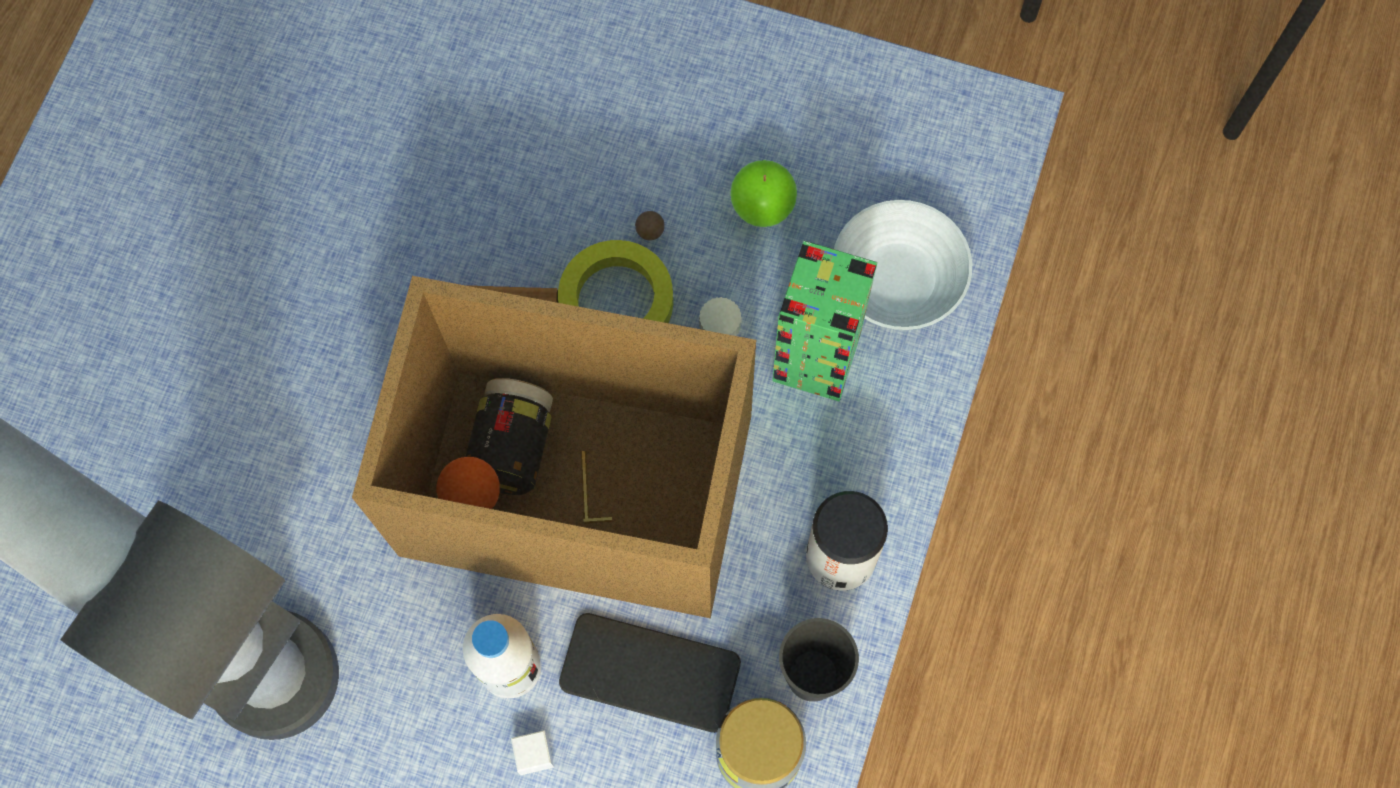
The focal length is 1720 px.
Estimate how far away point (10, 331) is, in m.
1.70
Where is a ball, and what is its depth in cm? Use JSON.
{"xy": [649, 225], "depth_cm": 169.6}
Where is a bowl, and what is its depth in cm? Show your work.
Position in the image: (909, 262)
Edges: (881, 202), (934, 322)
Apparent size = √((934 − 881)² + (322 − 202)²) = 131 px
Physical size ≈ 13.0 cm
Depth = focal length × physical size / apparent size = 1720 × 13.0 / 131 = 170.7 cm
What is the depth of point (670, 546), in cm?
140.0
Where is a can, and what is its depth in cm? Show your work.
Position in the image: (846, 540)
Edges: (811, 532), (881, 549)
Apparent size = √((881 − 811)² + (549 − 532)²) = 72 px
Physical size ≈ 6.2 cm
Depth = focal length × physical size / apparent size = 1720 × 6.2 / 72 = 148.1 cm
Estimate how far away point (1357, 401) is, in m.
2.63
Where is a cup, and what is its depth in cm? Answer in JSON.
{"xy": [818, 659], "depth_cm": 158.6}
